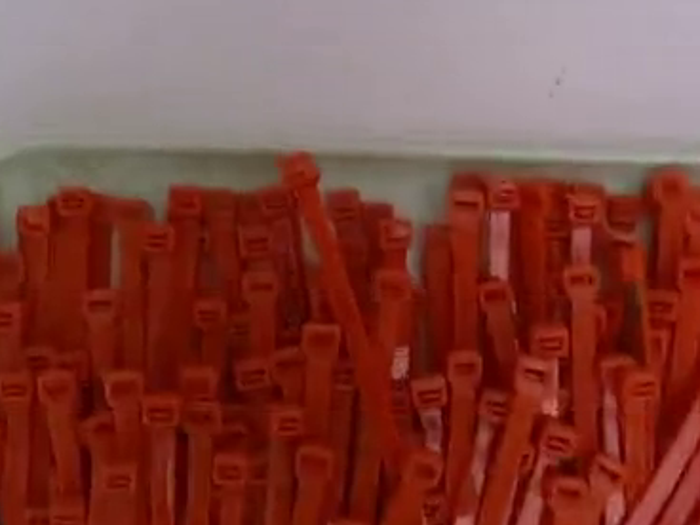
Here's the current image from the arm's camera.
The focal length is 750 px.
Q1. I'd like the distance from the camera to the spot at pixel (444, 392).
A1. Around 19 cm.

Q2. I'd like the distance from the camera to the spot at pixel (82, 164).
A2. Around 20 cm.

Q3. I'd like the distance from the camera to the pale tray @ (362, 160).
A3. Around 21 cm.

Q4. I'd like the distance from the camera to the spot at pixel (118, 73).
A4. Around 21 cm.

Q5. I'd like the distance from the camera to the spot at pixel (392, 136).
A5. Around 21 cm.

